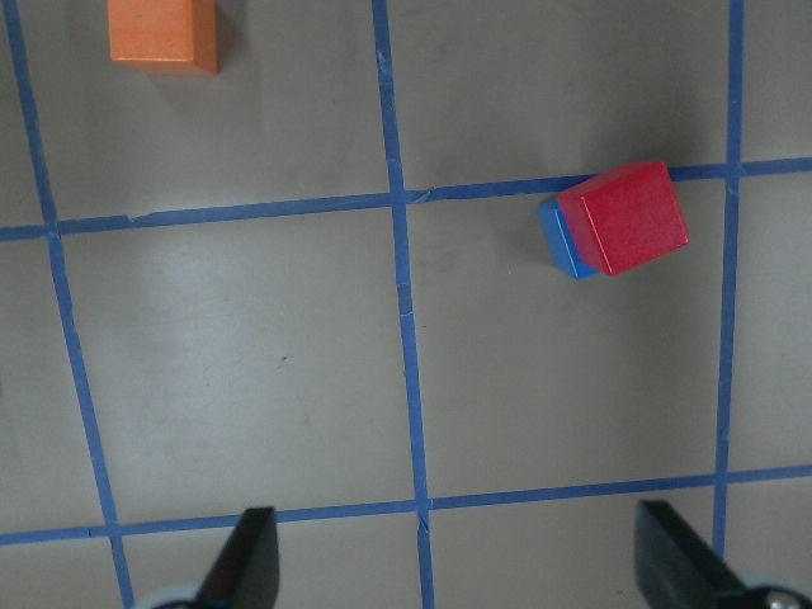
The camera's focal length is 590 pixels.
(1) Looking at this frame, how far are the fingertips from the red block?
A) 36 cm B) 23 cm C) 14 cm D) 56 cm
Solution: B) 23 cm
